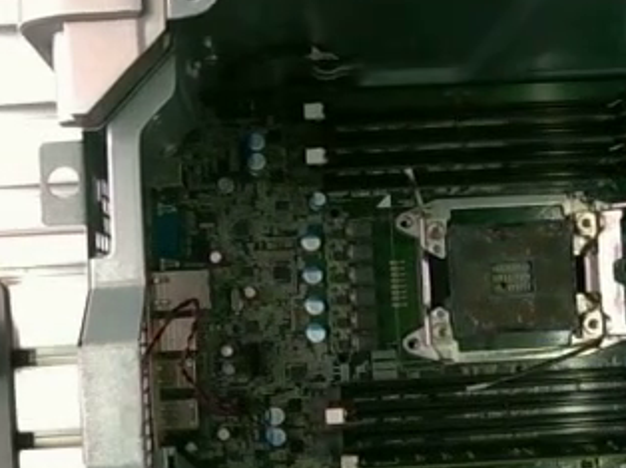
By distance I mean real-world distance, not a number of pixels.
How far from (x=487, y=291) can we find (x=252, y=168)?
0.121m

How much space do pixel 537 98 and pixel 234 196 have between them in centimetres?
14.7

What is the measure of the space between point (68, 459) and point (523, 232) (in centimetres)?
23.8

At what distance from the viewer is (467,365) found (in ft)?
1.189

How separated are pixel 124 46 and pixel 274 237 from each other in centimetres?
15.8

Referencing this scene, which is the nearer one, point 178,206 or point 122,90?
point 122,90

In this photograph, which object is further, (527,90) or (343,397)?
(527,90)

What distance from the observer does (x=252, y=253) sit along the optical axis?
0.361m

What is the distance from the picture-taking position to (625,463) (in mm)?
364

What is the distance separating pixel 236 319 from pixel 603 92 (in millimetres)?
199

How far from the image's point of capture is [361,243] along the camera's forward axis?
0.359 meters

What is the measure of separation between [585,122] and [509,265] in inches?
2.97

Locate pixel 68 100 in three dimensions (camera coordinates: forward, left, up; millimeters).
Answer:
(218, 67, 37)

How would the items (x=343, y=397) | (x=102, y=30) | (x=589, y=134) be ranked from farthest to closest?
(x=589, y=134) → (x=343, y=397) → (x=102, y=30)

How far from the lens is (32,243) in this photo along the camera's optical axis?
37.6 centimetres

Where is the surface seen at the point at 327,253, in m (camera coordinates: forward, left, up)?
(0.363, -0.007, -0.010)

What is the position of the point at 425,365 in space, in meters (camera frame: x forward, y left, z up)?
(0.361, -0.051, -0.060)

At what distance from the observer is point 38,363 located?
37.0cm

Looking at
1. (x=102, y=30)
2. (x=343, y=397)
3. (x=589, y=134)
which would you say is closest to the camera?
(x=102, y=30)

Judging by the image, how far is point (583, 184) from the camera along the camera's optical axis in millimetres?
374

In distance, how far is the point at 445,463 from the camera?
0.355 meters

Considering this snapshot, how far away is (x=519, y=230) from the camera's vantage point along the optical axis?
0.369 m

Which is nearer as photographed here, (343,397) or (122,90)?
(122,90)
